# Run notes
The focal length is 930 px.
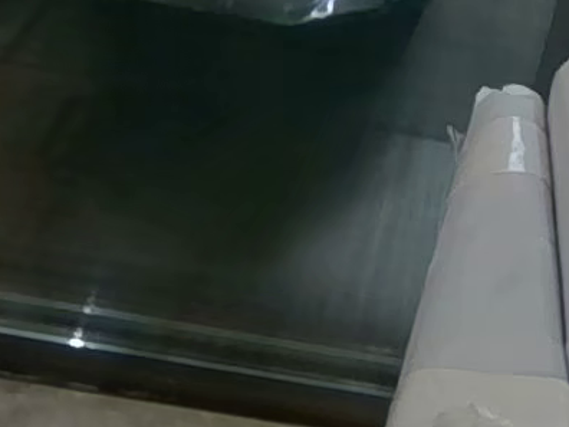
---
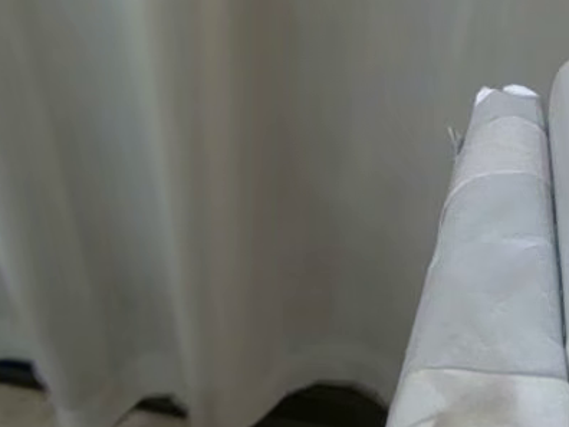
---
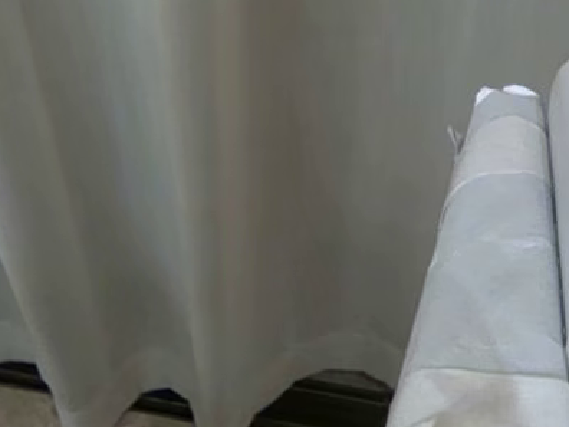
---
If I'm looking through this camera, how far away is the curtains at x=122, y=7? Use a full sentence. The camera sees the curtains at x=122, y=7 at a depth of 60.3 cm.
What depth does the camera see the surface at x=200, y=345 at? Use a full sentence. The camera is separated from the surface at x=200, y=345 by 87.1 cm.
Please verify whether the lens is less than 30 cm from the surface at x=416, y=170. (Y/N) N
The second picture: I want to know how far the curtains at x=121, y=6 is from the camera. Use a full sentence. The depth at the curtains at x=121, y=6 is 61.5 cm.
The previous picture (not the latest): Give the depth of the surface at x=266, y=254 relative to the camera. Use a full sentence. Seen from the camera, the surface at x=266, y=254 lies at a depth of 81.1 cm.
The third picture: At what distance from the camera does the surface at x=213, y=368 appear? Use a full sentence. The z-distance from the camera to the surface at x=213, y=368 is 89.7 cm.
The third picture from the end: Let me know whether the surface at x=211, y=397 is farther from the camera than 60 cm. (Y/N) Y
